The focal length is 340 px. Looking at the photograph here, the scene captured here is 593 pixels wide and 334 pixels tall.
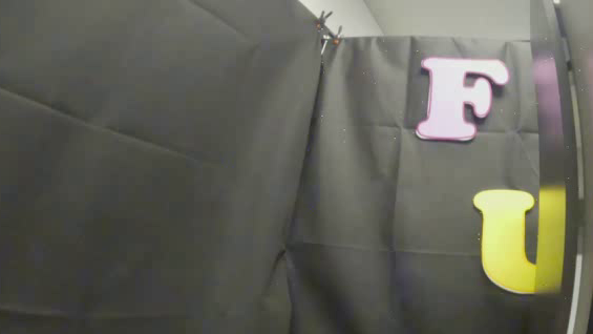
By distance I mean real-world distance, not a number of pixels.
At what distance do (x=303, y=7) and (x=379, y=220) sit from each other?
3.226ft

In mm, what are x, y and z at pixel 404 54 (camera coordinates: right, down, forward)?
(377, -486, 1143)

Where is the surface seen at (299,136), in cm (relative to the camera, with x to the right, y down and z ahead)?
(0.8, -12.0, 115.2)

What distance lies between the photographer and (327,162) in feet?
3.60

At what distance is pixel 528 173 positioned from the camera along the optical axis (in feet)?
2.52

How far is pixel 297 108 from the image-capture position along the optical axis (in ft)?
3.80

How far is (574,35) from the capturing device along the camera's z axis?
0.944ft

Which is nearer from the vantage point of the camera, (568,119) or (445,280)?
(568,119)

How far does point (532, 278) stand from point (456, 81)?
2.472 feet

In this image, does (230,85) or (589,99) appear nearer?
(589,99)

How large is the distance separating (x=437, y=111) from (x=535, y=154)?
13.91 inches

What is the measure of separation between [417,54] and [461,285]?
3.015 ft

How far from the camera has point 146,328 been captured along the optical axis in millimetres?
612

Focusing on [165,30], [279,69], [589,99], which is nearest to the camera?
[589,99]

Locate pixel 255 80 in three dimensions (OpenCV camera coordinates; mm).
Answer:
(-139, -297, 1005)

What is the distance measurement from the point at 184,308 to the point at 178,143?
1.414 feet

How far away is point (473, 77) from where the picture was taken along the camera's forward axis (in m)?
0.98

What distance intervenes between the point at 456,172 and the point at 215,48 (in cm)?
80.4

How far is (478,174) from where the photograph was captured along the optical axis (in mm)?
851

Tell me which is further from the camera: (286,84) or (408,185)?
(286,84)

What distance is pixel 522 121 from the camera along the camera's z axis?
32.85 inches

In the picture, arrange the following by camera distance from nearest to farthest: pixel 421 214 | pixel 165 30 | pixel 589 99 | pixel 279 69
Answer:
pixel 589 99, pixel 165 30, pixel 421 214, pixel 279 69

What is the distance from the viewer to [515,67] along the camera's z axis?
908mm
